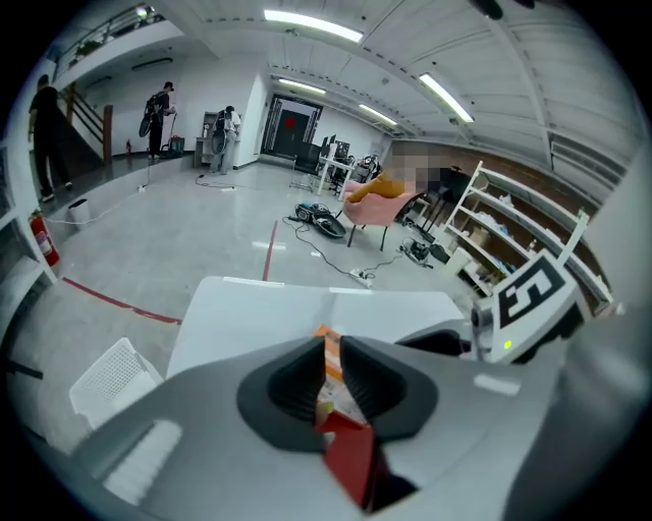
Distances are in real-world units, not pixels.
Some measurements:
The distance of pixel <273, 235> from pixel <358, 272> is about 0.8 m.
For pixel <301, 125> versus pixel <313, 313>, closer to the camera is pixel <313, 313>.
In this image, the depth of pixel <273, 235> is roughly 1.4 m.
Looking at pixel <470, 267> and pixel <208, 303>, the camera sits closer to pixel <208, 303>.
